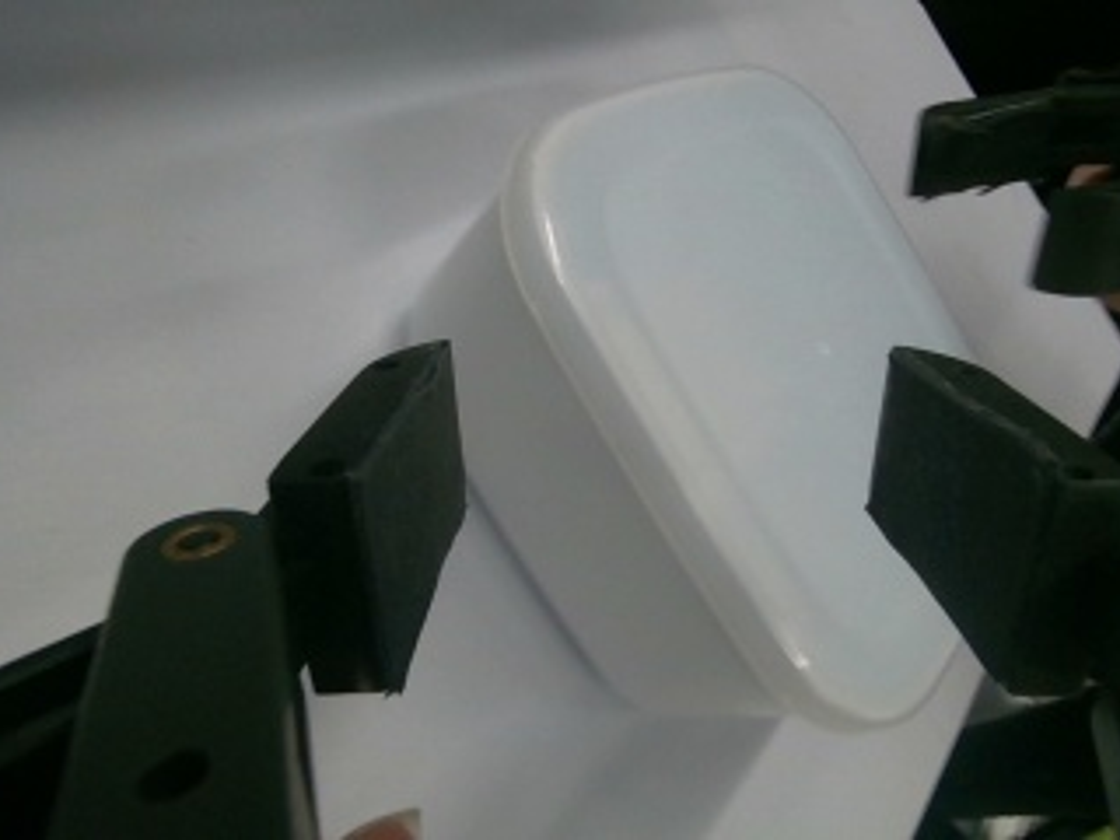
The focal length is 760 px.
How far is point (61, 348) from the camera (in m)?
0.127
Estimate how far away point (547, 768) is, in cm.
15.8
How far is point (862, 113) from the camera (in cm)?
35.9
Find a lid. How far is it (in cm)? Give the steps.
Pixel: (726, 285)
Opposite edges: (615, 99), (943, 666)
Span in pixels = sqrt((943 - 615)^2 + (666 - 99)^2) = 655 px
Actual span: about 12.0 cm
Distance from the camera = focal length * actual span / span in pixels = 760 * 12.0 / 655 = 13.9 cm
